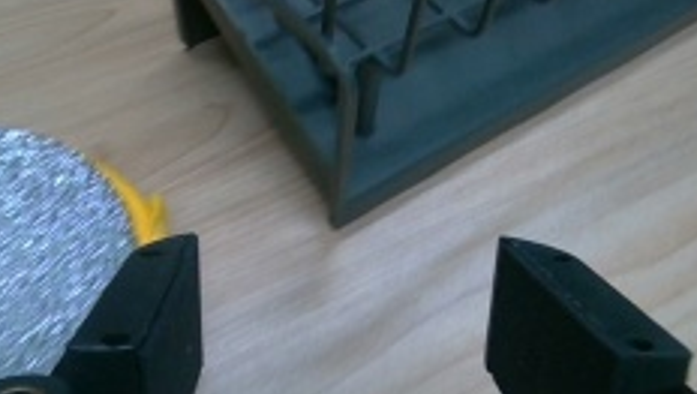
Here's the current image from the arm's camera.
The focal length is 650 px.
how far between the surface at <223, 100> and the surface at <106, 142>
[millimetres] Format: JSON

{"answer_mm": 41}

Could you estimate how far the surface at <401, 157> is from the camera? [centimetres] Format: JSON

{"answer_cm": 19.6}

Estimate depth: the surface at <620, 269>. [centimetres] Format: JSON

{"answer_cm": 19.9}

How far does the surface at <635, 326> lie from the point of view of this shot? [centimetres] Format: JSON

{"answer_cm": 7.8}

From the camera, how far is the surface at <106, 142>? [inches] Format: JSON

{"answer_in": 8.1}

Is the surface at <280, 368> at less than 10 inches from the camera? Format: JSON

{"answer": true}

